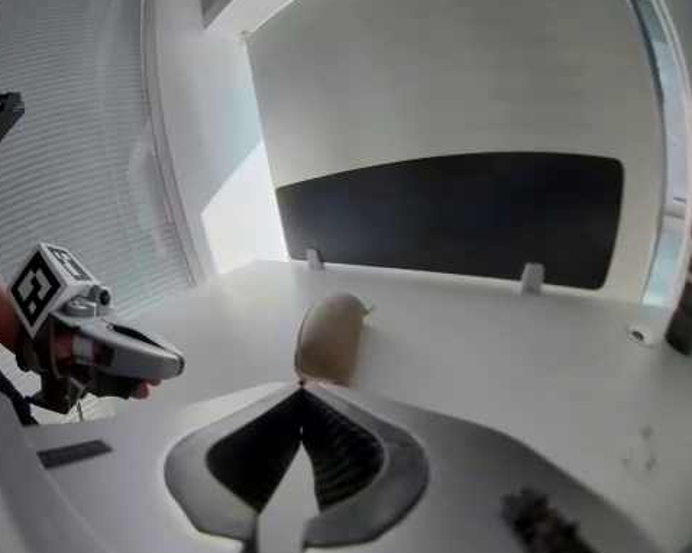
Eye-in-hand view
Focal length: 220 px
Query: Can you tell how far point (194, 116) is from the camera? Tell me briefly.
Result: 21.9in, roughly.
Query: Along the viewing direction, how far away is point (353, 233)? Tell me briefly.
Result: 21.0in from the camera.
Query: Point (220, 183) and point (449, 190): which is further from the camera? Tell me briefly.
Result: Point (220, 183) is further.
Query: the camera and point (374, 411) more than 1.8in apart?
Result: yes
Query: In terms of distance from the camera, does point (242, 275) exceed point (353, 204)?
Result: yes
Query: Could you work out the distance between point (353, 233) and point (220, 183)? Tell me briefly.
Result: Somewhere around 22.4in.
